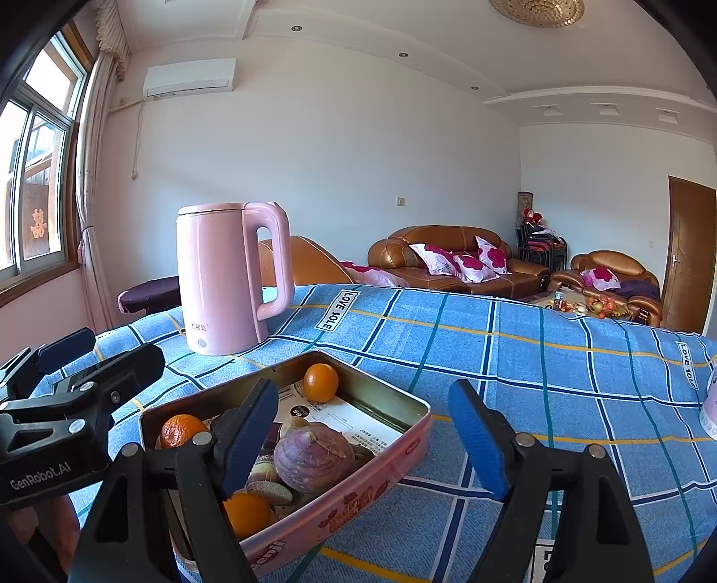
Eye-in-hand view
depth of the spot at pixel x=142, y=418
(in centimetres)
15.7 cm

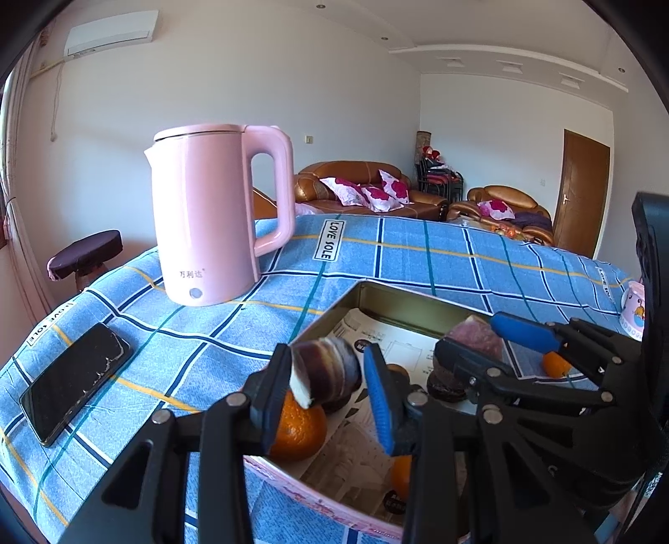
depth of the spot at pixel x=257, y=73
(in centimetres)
173.2 cm

